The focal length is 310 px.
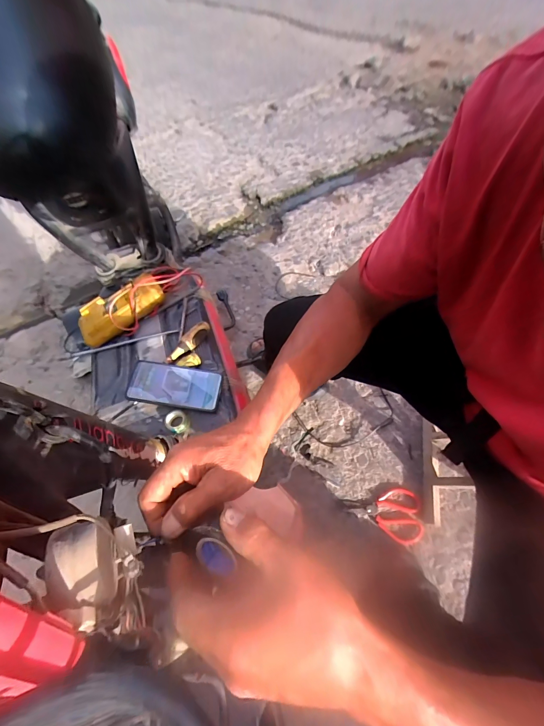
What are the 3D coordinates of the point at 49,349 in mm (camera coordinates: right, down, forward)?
(-872, -52, 1226)

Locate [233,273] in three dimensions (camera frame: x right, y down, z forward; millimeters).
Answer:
(-158, -367, 1286)

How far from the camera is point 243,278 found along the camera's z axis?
4.157ft

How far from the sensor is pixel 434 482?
30.24 inches

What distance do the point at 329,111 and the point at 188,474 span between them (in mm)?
2303

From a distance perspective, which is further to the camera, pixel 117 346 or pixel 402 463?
pixel 402 463

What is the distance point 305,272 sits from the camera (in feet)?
4.096

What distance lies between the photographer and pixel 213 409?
1.834ft

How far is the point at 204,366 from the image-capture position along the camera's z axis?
61.9cm

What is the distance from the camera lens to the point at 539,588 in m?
0.370

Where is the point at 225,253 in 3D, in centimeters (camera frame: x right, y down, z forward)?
(-20.5, -48.7, 139.0)

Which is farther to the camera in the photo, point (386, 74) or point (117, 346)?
point (386, 74)

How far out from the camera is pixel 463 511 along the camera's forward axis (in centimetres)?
74.3

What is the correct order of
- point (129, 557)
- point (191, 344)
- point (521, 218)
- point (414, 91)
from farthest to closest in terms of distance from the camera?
1. point (414, 91)
2. point (191, 344)
3. point (521, 218)
4. point (129, 557)

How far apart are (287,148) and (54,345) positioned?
1.607 meters

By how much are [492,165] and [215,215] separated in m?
1.489

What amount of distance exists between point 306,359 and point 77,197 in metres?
0.501

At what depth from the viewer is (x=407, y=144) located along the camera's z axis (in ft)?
5.473

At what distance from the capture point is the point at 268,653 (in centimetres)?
18.2

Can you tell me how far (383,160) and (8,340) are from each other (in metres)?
1.964

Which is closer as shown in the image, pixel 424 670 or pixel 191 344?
pixel 424 670

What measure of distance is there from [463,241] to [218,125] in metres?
2.445

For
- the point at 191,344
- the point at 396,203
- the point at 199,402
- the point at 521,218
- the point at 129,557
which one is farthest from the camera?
the point at 396,203
